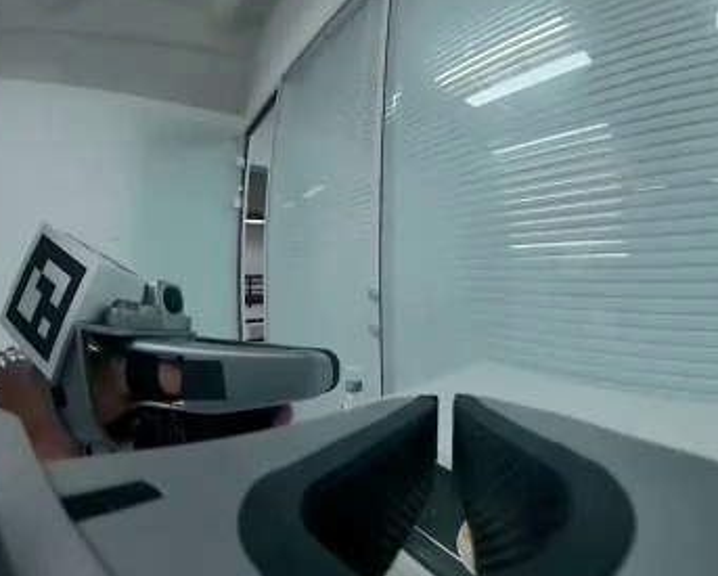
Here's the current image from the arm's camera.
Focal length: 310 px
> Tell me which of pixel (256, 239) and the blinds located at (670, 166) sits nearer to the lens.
The blinds located at (670, 166).
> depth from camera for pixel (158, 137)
210 centimetres.
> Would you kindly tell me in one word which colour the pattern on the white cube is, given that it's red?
Black
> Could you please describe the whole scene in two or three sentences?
This is an indoor room with pale walls and large glass panels with horizontal blinds, which reflect bright ceiling lights. A gripper with dark ribbed fingers fills the foreground, and on the left someone's hand is at another grey device with a patterned cube marker and a small camera-like part on it. A clear bottle stands further back, near the glass.
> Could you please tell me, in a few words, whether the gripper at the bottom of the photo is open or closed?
Slightly open
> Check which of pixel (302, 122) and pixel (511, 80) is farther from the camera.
Pixel (302, 122).
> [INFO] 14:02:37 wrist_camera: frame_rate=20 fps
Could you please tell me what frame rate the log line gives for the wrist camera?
The log line gives a frame rate of 20 fps.
